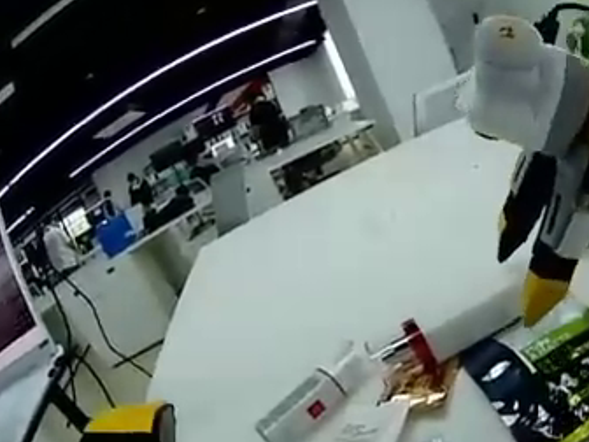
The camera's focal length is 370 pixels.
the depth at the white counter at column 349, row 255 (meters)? Around 0.58 metres
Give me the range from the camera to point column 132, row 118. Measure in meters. Around 5.37 metres
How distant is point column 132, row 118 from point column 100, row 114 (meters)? Around 0.56 metres
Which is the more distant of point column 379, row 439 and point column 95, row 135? Point column 95, row 135
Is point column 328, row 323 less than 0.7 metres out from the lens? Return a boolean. True
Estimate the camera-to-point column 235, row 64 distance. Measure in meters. Around 5.38 metres
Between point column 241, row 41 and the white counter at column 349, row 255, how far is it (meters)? Around 5.48 metres
